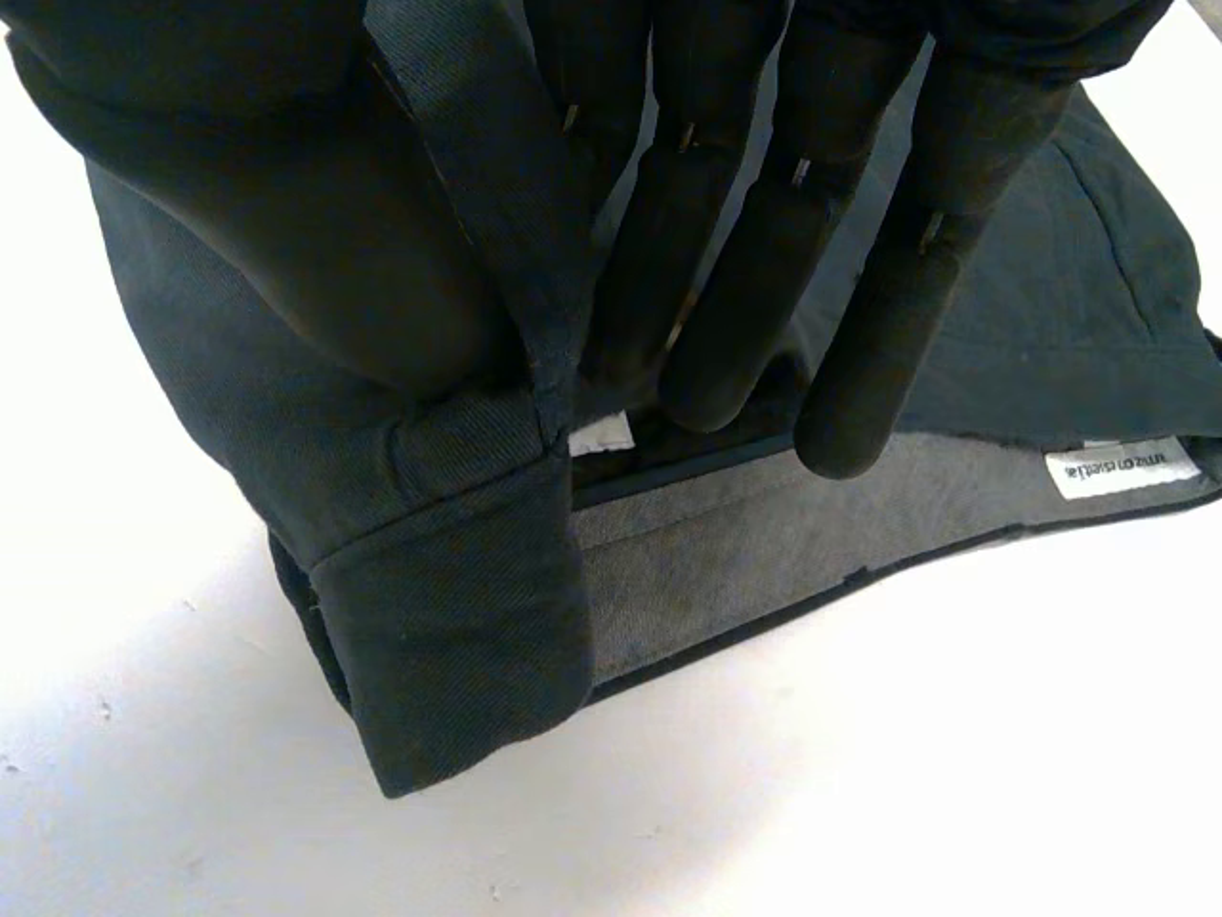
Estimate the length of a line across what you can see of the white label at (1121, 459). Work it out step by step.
Actual size ≈ 1.8 cm
Endpoints: (1119, 443), (1126, 490)
Size in the image = √((1126 - 1119)² + (490 - 443)²) = 48 px
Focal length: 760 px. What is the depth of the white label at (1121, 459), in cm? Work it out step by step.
Distance from the camera = focal length × actual size / size in the image = 760 × 1.8 / 48 = 28.5 cm
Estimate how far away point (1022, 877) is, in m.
0.207
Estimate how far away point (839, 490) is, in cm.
23.4
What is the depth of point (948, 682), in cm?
22.1
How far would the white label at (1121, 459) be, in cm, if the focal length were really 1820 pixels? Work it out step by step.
Distance from the camera = focal length × actual size / size in the image = 1820 × 1.8 / 48 = 68.2 cm
